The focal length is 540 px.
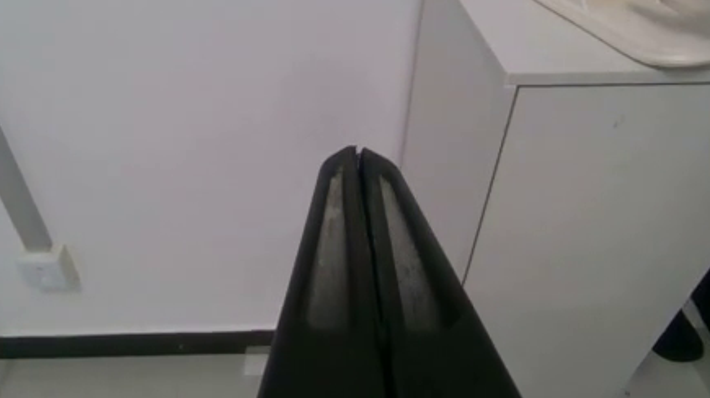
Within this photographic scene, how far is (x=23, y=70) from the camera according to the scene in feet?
1.64

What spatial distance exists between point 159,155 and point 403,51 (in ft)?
0.96

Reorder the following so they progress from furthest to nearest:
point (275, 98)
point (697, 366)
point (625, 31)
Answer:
1. point (697, 366)
2. point (275, 98)
3. point (625, 31)

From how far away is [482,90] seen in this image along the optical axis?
0.35 meters

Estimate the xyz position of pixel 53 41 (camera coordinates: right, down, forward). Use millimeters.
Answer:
(-296, -154, 488)

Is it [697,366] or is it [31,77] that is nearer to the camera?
[31,77]

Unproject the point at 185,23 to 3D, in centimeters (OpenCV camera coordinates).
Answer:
(-16.5, -17.0, 49.4)

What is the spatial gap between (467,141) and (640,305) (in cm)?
23.0

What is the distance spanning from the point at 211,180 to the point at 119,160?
0.10 meters

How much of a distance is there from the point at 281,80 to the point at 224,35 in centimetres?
7.4

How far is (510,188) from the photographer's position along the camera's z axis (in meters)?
0.36

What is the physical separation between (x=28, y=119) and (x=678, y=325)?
73.4 cm

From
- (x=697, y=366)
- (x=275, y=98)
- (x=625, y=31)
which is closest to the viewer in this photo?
(x=625, y=31)

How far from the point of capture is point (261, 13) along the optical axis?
1.640ft

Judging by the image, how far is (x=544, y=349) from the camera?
50.5 cm

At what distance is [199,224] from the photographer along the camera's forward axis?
0.66m

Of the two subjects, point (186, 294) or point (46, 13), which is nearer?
point (46, 13)

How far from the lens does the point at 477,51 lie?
350 mm

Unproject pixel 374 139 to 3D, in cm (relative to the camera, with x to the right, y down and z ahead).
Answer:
(2.0, -6.8, 60.3)

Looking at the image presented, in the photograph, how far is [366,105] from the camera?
0.57 m

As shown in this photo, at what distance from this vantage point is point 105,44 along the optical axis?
0.50m

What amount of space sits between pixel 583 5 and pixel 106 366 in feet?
2.60
